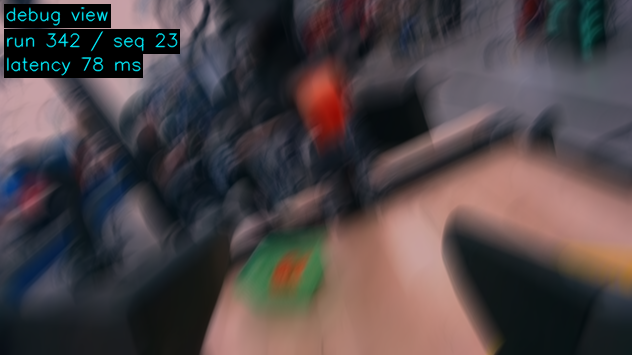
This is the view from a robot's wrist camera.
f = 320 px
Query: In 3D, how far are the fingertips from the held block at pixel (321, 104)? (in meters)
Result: 0.198m
